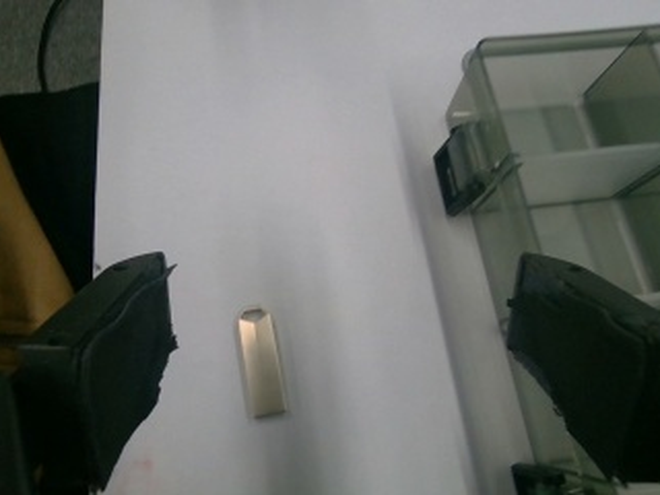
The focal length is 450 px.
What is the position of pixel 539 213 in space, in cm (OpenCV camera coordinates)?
(8.4, -1.4, 18.7)

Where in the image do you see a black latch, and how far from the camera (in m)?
[456,176], 0.168 m

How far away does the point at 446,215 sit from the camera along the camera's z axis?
0.609ft

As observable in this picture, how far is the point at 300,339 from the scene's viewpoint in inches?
6.50

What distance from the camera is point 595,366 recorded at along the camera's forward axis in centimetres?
7.4

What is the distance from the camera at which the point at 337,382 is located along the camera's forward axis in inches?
6.35

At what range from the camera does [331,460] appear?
0.503 feet

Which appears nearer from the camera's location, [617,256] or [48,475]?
[48,475]

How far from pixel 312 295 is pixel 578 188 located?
0.109m

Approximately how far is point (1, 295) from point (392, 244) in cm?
19.2

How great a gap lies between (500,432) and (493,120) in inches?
4.26

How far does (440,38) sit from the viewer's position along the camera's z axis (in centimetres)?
21.5

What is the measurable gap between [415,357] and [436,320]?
0.016 metres

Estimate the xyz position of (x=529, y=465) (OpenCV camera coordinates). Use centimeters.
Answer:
(6.3, 7.0, 14.7)

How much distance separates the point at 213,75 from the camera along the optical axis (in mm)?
198

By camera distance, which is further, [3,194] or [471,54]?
[3,194]

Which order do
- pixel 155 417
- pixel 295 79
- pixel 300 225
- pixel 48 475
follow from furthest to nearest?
pixel 295 79, pixel 300 225, pixel 155 417, pixel 48 475

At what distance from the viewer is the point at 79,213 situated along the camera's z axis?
9.29 inches
